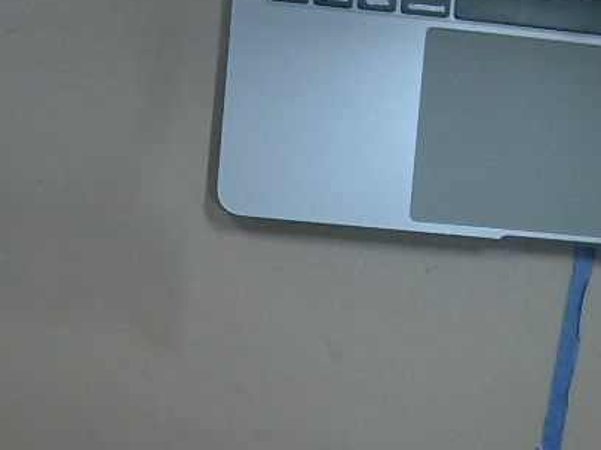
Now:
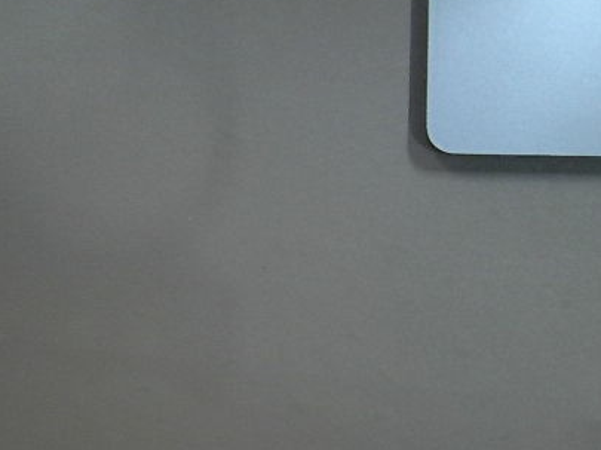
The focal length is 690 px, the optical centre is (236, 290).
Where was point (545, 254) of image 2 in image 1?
[317, 308]
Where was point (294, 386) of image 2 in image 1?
[88, 414]
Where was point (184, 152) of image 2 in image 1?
[0, 193]
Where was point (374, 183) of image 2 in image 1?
[172, 235]
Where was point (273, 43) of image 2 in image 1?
[89, 103]
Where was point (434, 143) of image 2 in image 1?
[222, 204]
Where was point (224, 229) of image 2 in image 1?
[33, 267]
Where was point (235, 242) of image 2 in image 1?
[42, 279]
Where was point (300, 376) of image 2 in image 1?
[94, 405]
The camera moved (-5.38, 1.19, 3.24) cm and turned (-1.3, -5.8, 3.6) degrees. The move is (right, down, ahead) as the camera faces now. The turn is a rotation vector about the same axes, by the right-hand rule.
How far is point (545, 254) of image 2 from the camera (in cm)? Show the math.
Same point in image 1: (317, 308)
Lens distortion: small
Without the rotation = (317, 308) rotated by (1.3, 5.8, -3.6) degrees = (389, 285)
Parallax in x = 389 - 545 = -156 px
Pixels from centre = 389 - 236 = 153 px
Depth = (focal length * move right - pixels from centre * move ahead) / parallax = (690 * (-5.38) - 153 * 3.24) / (-156) = (-3712.2 - 495.72) / (-156) = -4207.92 / (-156) = 27.0 cm
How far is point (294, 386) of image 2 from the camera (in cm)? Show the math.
Same point in image 1: (88, 414)
Lens distortion: small
Without the rotation = (88, 414) rotated by (1.3, 5.8, -3.6) degrees = (168, 403)
Parallax in x = 168 - 294 = -126 px
Pixels from centre = 168 - 236 = -68 px
Depth = (focal length * move right - pixels from centre * move ahead) / parallax = (690 * (-5.38) - (-68) * 3.24) / (-126) = (-3712.2 - (-220.32)) / (-126) = -3491.88 / (-126) = 27.7 cm
